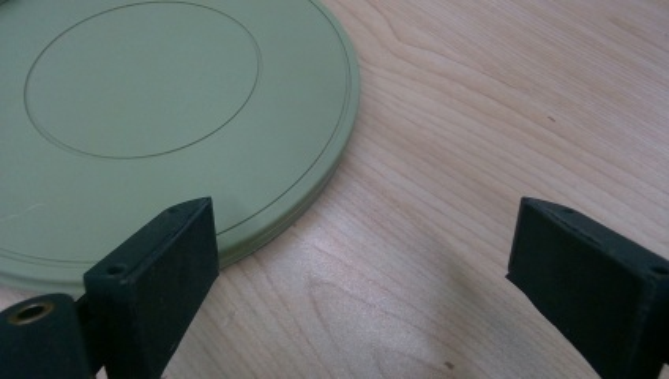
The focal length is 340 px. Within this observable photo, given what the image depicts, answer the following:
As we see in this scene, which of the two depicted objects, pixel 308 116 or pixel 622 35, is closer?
pixel 308 116

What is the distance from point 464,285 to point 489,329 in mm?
15

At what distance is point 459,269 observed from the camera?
11.8cm

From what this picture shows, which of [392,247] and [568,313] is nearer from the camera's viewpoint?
[568,313]

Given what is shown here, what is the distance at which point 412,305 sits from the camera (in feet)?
0.364

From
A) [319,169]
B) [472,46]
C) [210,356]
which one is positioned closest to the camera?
[210,356]

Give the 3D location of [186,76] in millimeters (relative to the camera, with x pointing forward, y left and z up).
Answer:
(120, 52, 40)

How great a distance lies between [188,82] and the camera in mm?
119

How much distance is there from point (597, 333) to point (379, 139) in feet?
0.312

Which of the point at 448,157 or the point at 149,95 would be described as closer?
the point at 149,95

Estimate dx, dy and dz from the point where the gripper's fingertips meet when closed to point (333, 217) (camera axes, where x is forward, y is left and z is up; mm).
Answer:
(11, 9, -1)

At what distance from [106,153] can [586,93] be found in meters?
0.201

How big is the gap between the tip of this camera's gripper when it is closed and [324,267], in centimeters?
2.1

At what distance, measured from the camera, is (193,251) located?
0.251 ft

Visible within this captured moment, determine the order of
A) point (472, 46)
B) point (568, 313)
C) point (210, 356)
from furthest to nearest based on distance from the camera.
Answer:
point (472, 46) > point (210, 356) > point (568, 313)

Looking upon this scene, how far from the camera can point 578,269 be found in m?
0.070

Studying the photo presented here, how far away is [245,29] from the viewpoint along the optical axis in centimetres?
13.9

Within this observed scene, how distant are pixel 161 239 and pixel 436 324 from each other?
0.279 feet

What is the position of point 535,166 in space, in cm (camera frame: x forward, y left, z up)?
(14.0, -8.3, 1.0)

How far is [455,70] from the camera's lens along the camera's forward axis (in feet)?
0.538

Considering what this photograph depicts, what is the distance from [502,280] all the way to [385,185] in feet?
0.171

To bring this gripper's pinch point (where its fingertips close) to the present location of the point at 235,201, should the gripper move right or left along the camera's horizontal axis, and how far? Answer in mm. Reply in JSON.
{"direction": "left", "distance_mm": 40}

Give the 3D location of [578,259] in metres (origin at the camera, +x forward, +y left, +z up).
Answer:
(0.070, -0.050, -0.014)

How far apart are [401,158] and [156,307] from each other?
0.333 ft

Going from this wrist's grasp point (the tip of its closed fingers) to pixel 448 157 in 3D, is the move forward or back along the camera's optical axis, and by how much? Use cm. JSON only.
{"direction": "forward", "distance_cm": 2.7}

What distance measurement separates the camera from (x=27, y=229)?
8.9 cm

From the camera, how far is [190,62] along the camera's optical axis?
0.408ft
